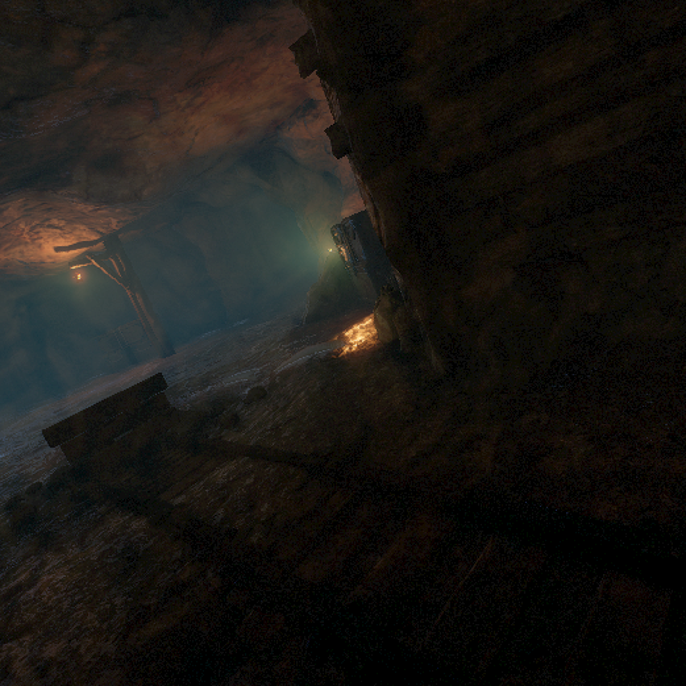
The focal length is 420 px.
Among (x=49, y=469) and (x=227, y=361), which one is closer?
(x=49, y=469)

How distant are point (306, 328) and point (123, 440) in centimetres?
459

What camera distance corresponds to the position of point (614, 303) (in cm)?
295

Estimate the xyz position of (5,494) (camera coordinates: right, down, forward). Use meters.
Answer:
(-4.32, 1.93, 5.75)

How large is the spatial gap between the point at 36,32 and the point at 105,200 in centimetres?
606

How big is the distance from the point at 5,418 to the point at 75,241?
345 inches

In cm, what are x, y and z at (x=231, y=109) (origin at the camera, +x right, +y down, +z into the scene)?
(-247, -516, 918)

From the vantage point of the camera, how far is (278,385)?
17.6 ft

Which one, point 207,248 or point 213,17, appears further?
point 207,248

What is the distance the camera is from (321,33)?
2.79 metres

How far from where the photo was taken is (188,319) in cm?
2193

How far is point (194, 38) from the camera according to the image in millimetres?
5824

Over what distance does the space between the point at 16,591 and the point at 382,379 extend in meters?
3.03

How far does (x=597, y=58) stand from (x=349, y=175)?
1146 cm

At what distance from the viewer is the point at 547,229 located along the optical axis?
2.79 meters

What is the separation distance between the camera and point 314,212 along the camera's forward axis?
14290 millimetres

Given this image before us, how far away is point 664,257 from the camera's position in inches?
109

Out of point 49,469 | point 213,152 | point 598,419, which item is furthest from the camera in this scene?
point 213,152

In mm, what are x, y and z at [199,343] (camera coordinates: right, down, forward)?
(-5390, -31, 16200)

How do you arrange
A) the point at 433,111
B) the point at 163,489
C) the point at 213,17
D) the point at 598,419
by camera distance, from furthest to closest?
the point at 213,17 > the point at 163,489 > the point at 433,111 > the point at 598,419

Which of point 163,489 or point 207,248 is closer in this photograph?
point 163,489

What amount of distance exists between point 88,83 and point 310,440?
631 cm

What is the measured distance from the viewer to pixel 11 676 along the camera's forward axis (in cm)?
212
